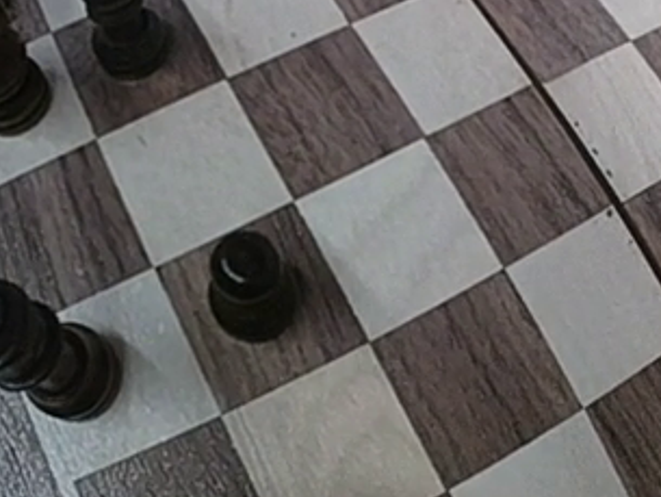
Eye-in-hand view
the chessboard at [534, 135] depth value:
15 centimetres
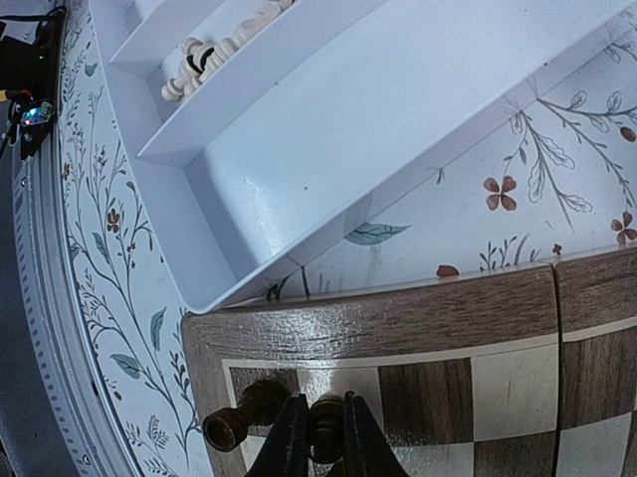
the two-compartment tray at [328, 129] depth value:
14 centimetres
